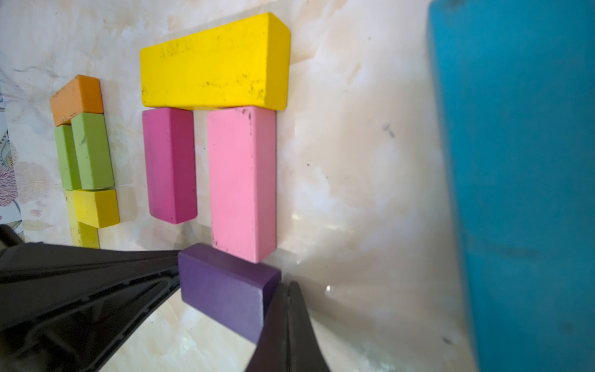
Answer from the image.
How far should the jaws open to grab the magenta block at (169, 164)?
roughly 3.0 cm
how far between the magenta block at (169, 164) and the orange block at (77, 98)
roughly 14.0 cm
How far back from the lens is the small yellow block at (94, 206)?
roughly 17.8 cm
